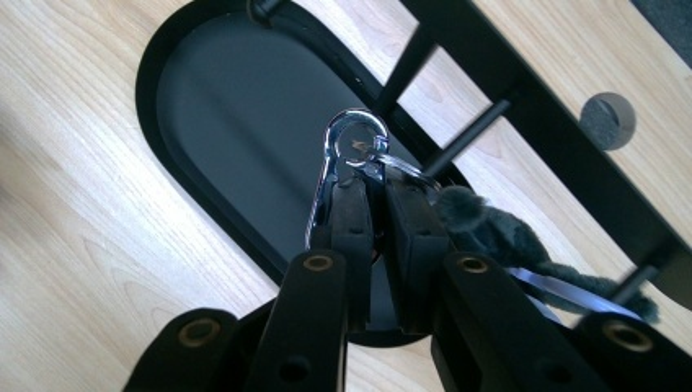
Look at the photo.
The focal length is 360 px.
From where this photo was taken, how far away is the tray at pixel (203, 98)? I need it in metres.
0.277m
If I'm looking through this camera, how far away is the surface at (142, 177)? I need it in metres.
0.276m
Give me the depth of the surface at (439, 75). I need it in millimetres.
287mm
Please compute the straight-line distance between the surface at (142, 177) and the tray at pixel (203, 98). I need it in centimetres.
7.7cm
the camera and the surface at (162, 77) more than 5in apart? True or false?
true
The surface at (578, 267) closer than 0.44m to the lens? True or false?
true
